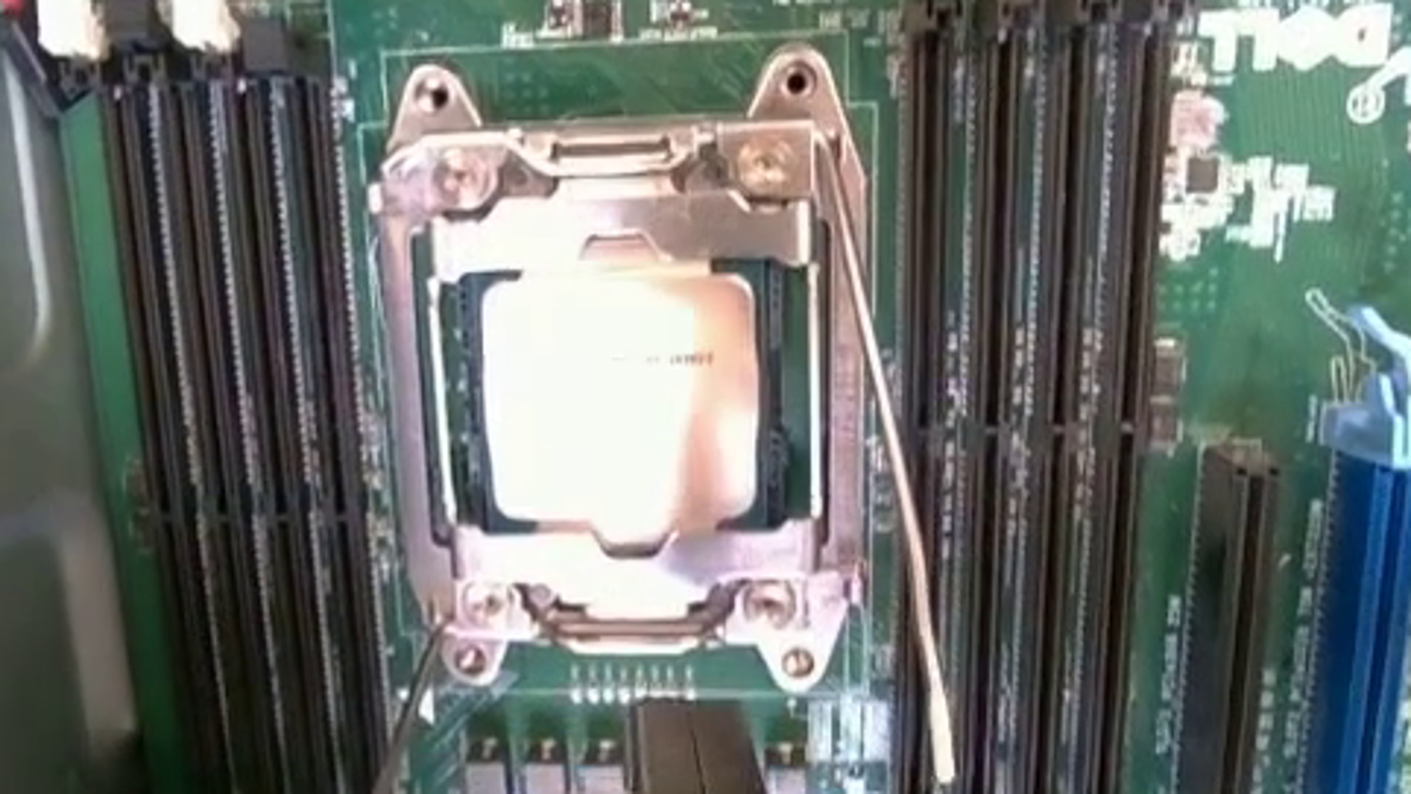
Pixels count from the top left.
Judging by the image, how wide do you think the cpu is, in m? 0.044 metres
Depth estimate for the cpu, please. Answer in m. 0.182 metres
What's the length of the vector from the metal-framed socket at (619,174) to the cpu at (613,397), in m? 0.034 metres
